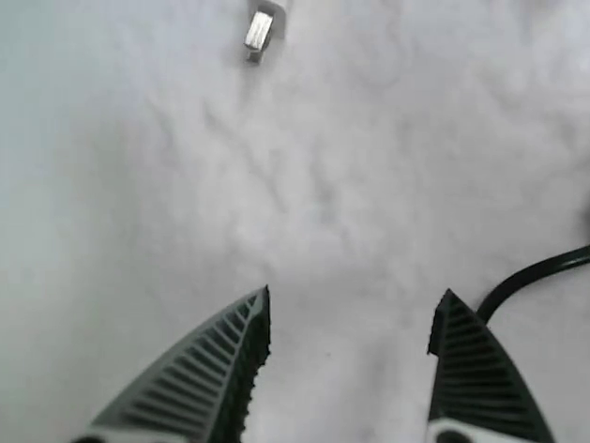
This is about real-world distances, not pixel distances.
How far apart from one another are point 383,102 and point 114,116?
0.321 feet

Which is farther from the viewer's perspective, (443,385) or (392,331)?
(392,331)

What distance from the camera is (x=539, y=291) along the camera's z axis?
0.423 ft

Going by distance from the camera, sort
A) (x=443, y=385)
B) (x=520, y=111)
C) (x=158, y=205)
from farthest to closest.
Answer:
(x=158, y=205) > (x=520, y=111) > (x=443, y=385)

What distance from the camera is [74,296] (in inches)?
6.47

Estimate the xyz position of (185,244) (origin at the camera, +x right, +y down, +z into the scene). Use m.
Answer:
(-0.040, 0.008, 0.153)

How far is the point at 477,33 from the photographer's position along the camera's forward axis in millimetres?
129

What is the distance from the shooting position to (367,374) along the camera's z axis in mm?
140

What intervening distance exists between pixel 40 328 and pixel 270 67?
0.134 meters

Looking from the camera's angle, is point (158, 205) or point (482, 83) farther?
point (158, 205)

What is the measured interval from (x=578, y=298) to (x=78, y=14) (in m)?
0.196

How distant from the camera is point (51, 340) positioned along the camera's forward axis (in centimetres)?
16.7

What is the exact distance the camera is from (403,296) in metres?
0.137

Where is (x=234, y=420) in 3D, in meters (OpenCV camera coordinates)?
(-0.013, 0.042, 0.091)

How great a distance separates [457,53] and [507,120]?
0.083 ft

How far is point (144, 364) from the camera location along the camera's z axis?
158mm

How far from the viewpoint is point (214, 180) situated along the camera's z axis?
0.493 ft
